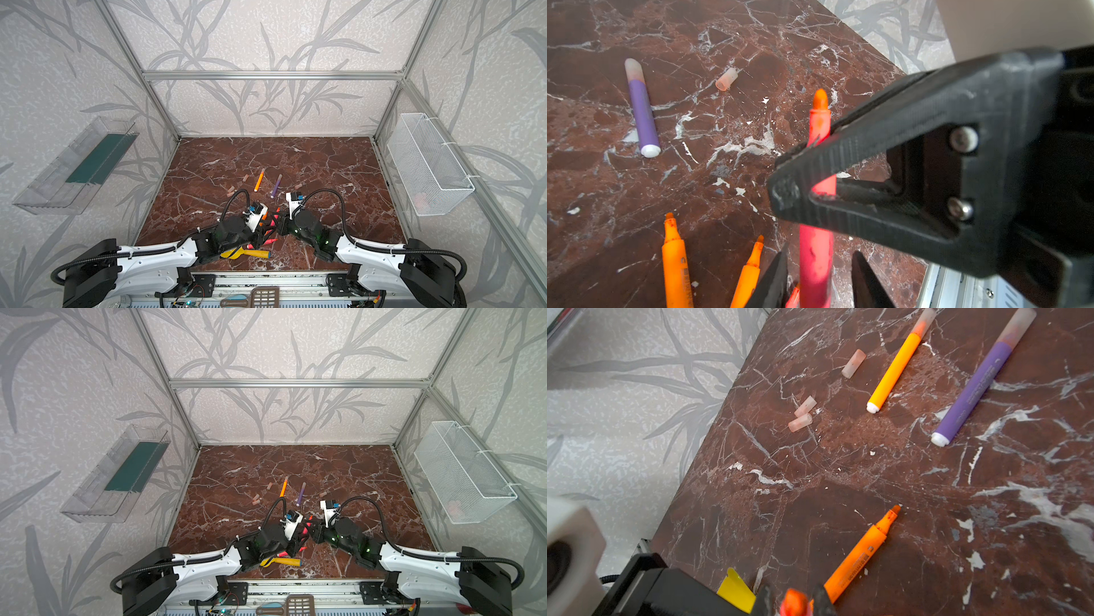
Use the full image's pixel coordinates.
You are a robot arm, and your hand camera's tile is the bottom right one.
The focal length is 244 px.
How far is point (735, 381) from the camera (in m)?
0.672
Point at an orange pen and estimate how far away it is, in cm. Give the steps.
Pixel: (896, 363)
Edge pixels: (870, 412), (932, 308)
Size in the image = √((932 − 870)² + (412 − 308)²) = 121 px
Actual size ≈ 13.7 cm
Depth = focal length × actual size ÷ size in the image = 244 × 13.7 ÷ 121 = 27.6 cm
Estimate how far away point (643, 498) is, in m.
0.621
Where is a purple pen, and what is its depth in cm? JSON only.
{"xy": [976, 384], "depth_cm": 21.2}
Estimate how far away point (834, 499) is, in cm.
27.6
